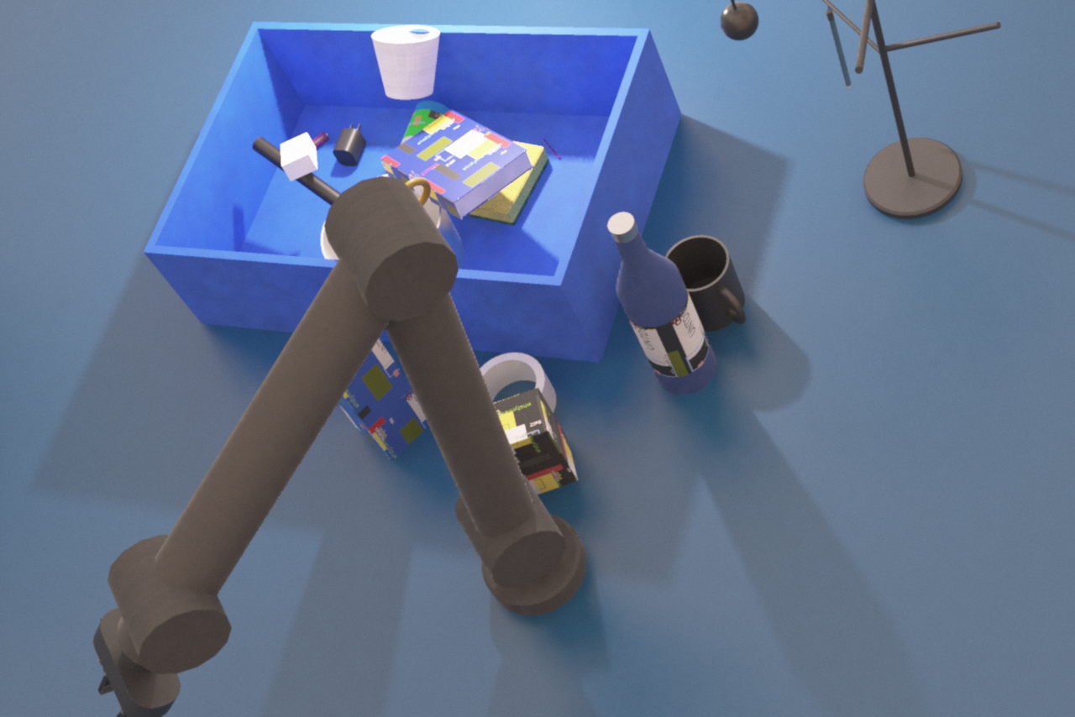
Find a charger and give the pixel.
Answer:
(349, 146)

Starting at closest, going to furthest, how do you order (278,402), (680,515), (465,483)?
(278,402)
(465,483)
(680,515)

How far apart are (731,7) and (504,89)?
58.1 cm

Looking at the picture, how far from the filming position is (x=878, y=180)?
7.599ft

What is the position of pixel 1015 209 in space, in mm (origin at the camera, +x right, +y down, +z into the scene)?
(582, -181, 2247)

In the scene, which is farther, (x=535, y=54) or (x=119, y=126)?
(x=119, y=126)

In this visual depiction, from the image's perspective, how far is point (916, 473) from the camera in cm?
209.3

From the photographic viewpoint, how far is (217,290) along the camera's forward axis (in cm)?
245.7

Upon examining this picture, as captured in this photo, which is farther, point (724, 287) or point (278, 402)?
point (724, 287)

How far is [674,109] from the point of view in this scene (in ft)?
8.11

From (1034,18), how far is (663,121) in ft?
1.63

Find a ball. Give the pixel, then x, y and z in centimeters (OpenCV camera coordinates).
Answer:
[739,21], at (22.1, -36.9, 202.1)

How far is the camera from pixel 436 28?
8.155 ft

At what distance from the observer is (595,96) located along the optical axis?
2501mm

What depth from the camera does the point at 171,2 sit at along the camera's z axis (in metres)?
2.96

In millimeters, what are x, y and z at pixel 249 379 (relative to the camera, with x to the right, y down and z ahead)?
(-387, 29, 2477)

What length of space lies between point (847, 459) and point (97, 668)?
37.76 inches

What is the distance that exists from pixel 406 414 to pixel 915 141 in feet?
2.38

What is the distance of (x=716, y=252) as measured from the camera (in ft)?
7.46
